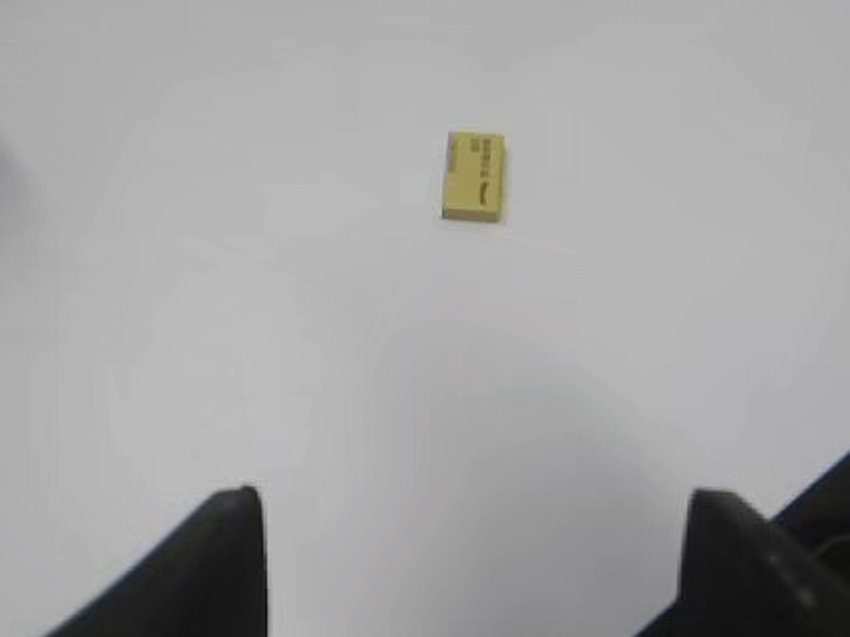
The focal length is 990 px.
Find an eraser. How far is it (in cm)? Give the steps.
Position in the image: (477, 155)
Edges: (446, 174), (502, 179)
Span in pixels = sqrt((502 - 446)**2 + (179 - 174)**2) = 56 px
Physical span ~ 2.1 cm
Distance from the camera = focal length * physical span / span in pixels = 990 * 2.1 / 56 = 37.1 cm
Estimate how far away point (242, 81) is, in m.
0.391
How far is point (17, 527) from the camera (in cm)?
33.5
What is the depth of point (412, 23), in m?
0.398
